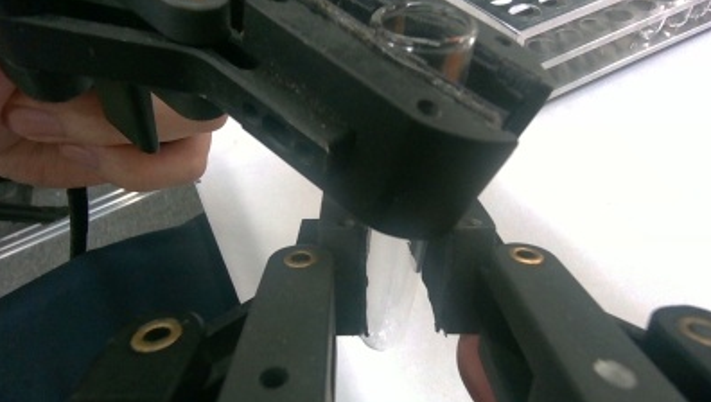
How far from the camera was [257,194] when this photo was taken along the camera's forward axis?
0.858ft

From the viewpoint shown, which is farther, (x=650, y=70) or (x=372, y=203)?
(x=650, y=70)

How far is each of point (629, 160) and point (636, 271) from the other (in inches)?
3.26

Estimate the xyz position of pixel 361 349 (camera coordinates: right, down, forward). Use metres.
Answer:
(0.003, 0.072, 0.189)

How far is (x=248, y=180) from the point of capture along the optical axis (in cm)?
27.1

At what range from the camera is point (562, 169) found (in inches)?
9.65

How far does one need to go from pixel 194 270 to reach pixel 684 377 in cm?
27.5

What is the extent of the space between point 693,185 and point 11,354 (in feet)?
1.406

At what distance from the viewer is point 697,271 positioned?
0.634ft

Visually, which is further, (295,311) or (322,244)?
(322,244)

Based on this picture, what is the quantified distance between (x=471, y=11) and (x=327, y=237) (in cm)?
21.6

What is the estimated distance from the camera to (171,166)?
12.5cm

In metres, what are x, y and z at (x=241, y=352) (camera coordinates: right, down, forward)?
(-0.018, 0.024, 0.062)

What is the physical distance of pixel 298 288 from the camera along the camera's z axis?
77mm

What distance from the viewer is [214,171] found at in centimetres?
28.1

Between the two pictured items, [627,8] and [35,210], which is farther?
[35,210]

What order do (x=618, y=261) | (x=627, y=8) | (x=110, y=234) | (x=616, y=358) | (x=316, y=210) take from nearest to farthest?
(x=616, y=358)
(x=618, y=261)
(x=316, y=210)
(x=627, y=8)
(x=110, y=234)

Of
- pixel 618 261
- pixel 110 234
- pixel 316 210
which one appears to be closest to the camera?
pixel 618 261

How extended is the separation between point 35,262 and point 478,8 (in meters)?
1.322

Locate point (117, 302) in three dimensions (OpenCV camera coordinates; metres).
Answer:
(-0.163, 0.070, 0.268)

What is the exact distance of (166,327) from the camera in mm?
71

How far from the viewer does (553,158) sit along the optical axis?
0.826 feet
